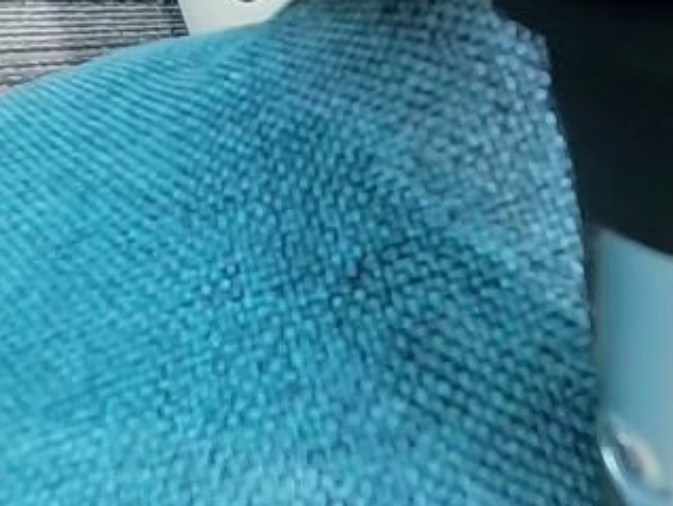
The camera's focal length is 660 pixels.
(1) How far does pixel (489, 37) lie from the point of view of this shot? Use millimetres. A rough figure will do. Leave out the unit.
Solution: 100
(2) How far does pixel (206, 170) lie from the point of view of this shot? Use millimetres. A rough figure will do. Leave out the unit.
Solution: 109
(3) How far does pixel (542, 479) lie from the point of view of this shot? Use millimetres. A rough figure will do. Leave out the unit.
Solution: 91
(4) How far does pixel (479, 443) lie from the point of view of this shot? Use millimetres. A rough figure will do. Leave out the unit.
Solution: 94
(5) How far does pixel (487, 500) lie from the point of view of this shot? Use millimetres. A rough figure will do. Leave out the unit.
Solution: 92
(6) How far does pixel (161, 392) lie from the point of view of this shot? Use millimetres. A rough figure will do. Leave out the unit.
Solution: 99
